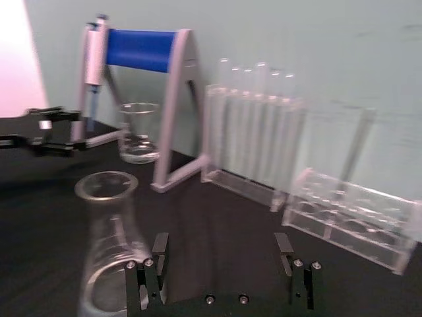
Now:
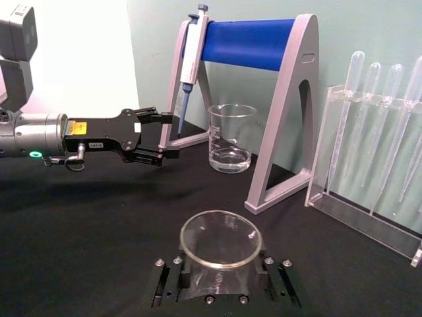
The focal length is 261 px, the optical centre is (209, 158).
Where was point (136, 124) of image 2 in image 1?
[42, 121]
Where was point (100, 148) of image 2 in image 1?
[7, 145]
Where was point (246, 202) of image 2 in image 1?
[152, 184]
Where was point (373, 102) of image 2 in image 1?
[238, 96]
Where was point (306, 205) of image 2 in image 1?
[202, 181]
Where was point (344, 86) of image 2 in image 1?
[219, 85]
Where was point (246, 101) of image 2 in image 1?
[153, 100]
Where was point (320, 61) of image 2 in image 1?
[202, 65]
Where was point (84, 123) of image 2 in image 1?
out of view
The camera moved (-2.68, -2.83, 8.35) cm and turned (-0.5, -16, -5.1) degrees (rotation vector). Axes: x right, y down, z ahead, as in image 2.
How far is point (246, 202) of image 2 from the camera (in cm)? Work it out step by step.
Match in image 1: (152, 184)
Lens distortion: small
With the camera's turn undone = (152, 184) rotated by (0.5, 16, 5.1) degrees = (224, 179)
Parallax in y = 179 - 202 = -23 px
Pixels from centre = 179 - 158 = 21 px
Depth = (focal length × move down - pixels from centre × move ahead) / parallax = (261 × (-2.83) - 21 × 8.35) / (-23) = (-738.63 - 175.35) / (-23) = -913.98 / (-23) = 39.7 cm
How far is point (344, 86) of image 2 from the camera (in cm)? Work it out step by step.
Match in image 1: (219, 85)
Lens distortion: small
With the camera's turn undone = (219, 85) rotated by (0.5, 16, 5.1) degrees = (302, 83)
Parallax in x = 302 - 344 = -42 px
Pixels from centre = 302 - 209 = 93 px
Depth = (focal length × move right - pixels from centre × move ahead) / parallax = (261 × (-2.68) - 93 × 8.35) / (-42) = (-699.48 - 776.55) / (-42) = -1476.03 / (-42) = 35.1 cm
